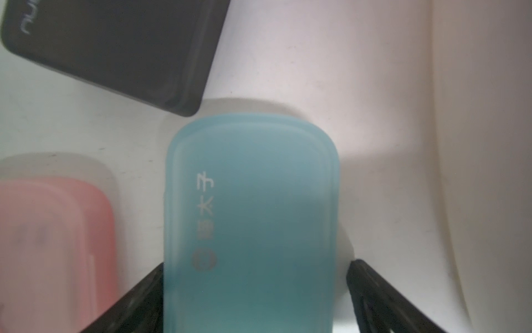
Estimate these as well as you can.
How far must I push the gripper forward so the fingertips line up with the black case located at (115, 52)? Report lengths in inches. 0.4
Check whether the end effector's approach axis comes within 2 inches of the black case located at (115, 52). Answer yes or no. No
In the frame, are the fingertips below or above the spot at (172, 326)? Above
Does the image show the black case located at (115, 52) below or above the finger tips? Above
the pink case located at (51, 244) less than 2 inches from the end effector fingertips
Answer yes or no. No
